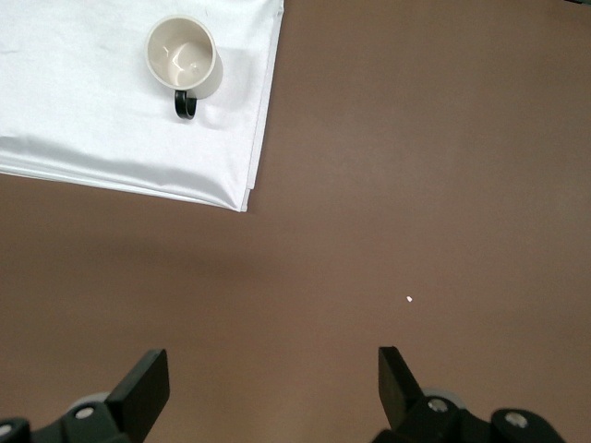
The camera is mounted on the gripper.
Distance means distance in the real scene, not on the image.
[INFO] distance the spot at (363, 262) to the spot at (499, 334): 27.8 cm
[INFO] the spot at (436, 401) depth value: 10.6 cm
[INFO] the spot at (499, 334) distance from viewpoint: 62.3 cm
[INFO] sensor-to-spot at (105, 121) distance: 55.4 cm
[INFO] the spot at (363, 262) z-depth: 59.9 cm
[INFO] the spot at (401, 28) depth (from camera): 55.8 cm
[INFO] the spot at (436, 401) ↔ the spot at (105, 121) distance: 60.2 cm
[INFO] Distance (the spot at (401, 28), the spot at (412, 196)): 26.6 cm
